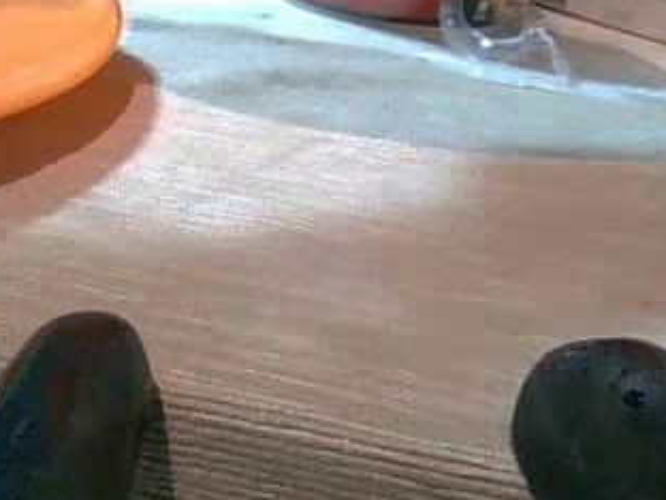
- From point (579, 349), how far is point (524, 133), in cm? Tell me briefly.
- The distance from point (579, 349) to point (524, 133) is 13.5 centimeters.
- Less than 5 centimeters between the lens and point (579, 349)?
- nope
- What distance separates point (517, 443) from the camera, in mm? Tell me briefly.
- Seen from the camera, point (517, 443) lies at a depth of 101 millimeters.
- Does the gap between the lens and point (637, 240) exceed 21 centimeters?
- nope
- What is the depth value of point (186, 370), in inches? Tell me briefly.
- Along the camera's viewing axis, point (186, 370) is 4.3 inches out.
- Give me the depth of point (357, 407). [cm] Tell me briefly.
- The z-distance from the camera to point (357, 407) is 10.6 centimeters.
